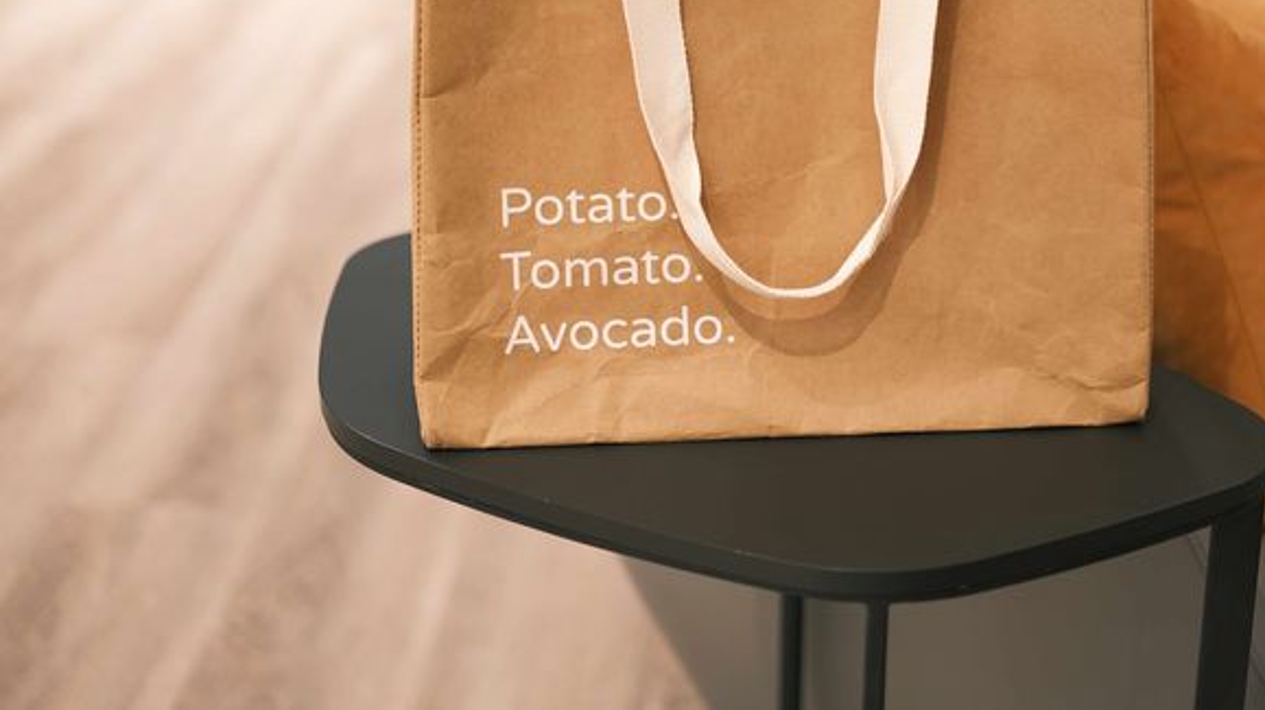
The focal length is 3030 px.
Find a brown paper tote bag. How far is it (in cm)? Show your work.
Pixel: (781, 119)
Opposite edges: (420, 132), (1148, 99)
Span in the image = sqrt((1148 - 420)^2 + (132 - 99)^2) = 729 px
True span ≈ 34.8 cm
Distance = focal length * true span / span in the image = 3030 * 34.8 / 729 = 144.6 cm
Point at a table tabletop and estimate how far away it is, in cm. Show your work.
Pixel: (811, 479)
Opposite edges: (326, 420), (1257, 499)
Span in the image = sqrt((1257 - 326)^2 + (499 - 420)^2) = 934 px
True span ≈ 44.2 cm
Distance = focal length * true span / span in the image = 3030 * 44.2 / 934 = 143.4 cm
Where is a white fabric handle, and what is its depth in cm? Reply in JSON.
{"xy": [894, 22], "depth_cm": 144.5}
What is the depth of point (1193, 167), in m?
1.744
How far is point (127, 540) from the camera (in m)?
2.470
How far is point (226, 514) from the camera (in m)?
2.520
